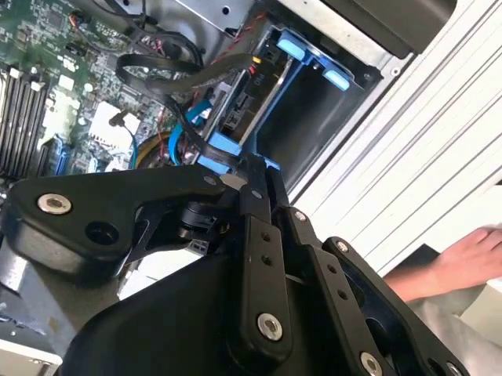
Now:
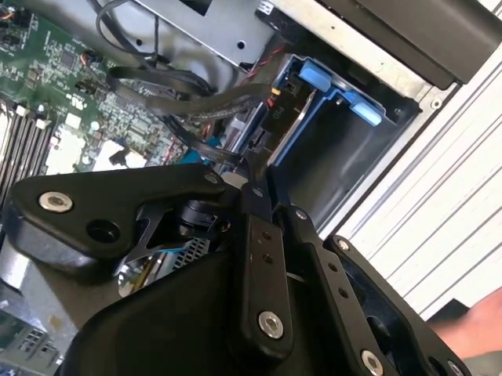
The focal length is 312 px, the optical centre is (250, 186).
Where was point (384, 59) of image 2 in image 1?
[350, 32]
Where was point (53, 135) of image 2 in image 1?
[48, 97]
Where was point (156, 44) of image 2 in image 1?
[143, 4]
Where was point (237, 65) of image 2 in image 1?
[222, 30]
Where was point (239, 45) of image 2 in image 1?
[224, 10]
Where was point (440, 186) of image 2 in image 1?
[414, 143]
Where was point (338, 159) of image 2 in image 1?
[316, 119]
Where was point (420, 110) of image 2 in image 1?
[382, 77]
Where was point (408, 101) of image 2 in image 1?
[371, 69]
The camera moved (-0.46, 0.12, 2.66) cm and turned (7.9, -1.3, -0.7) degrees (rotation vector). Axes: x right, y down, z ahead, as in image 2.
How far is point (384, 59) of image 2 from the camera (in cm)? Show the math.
Match in image 1: (350, 32)
Lens distortion: small
With the camera's turn undone = (350, 32) rotated by (-7.9, 1.3, 0.7) degrees = (354, 83)
Disparity in x = 354 - 384 = -30 px
Pixels from centre = 354 - 250 = 104 px
Depth = (focal length × move right - pixels from centre × move ahead) / disparity = (312 × (-0.46) - 104 × 2.66) / (-30) = (-143.52 - 276.64) / (-30) = -420.16 / (-30) = 14.0 cm
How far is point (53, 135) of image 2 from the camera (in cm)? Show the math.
Match in image 1: (48, 97)
Lens distortion: small
With the camera's turn undone = (48, 97) rotated by (-7.9, 1.3, 0.7) degrees = (64, 141)
Disparity in x = 64 - 53 = 11 px
Pixels from centre = 64 - 250 = -186 px
Depth = (focal length × move right - pixels from centre × move ahead) / disparity = (312 × (-0.46) - (-186) × 2.66) / 11 = (-143.52 - (-494.76)) / 11 = 351.24 / 11 = 31.9 cm
